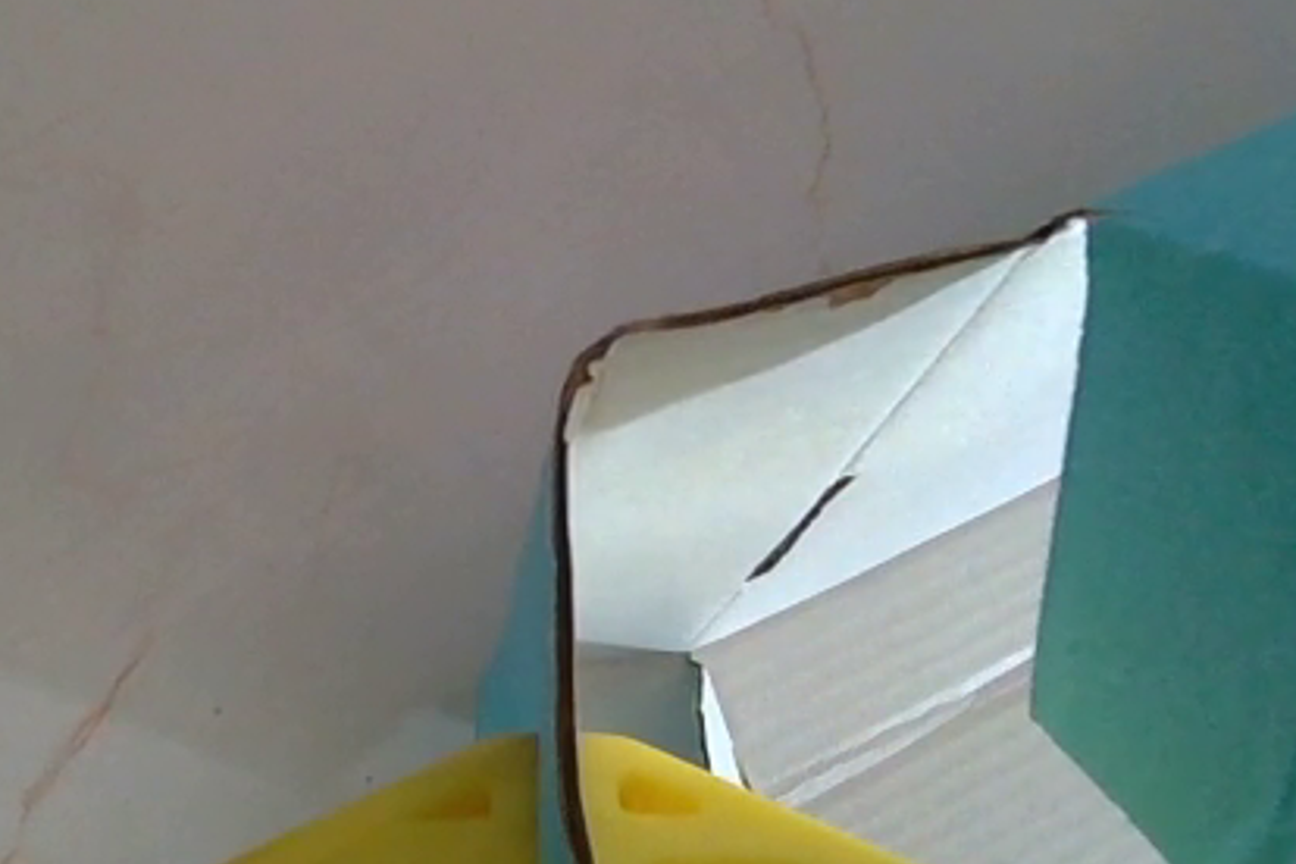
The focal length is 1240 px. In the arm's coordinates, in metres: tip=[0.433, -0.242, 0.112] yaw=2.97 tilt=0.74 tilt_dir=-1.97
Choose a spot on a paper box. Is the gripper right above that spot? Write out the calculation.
Paper box: pixel (853, 608)
Spot straight below the gripper: (435, 750)
Offset right in the image ≈ 0.067 m
Offset up in the image ≈ 0.020 m
Image right, in the arm's axes = (cos(yaw), sin(yaw)) = (cos(2.97), sin(2.97)) = (-0.985, 0.171)
Image up, in the arm's axes = (-sin(yaw), cos(yaw)) = (-0.171, -0.985)
Move = offset right × image right + offset up × image up = 0.067 × (-0.985, 0.171) + 0.020 × (-0.171, -0.985) = (-0.069, -0.008) m
Goal = tip + move = (0.433, -0.242) + (-0.069, -0.008) = (0.364, -0.250) m
Distance to move = √((-0.069)² + (-0.008)²) = 0.069 m
Lined up (within 0.02 m)? 0.069 ≥ 0.02, so no
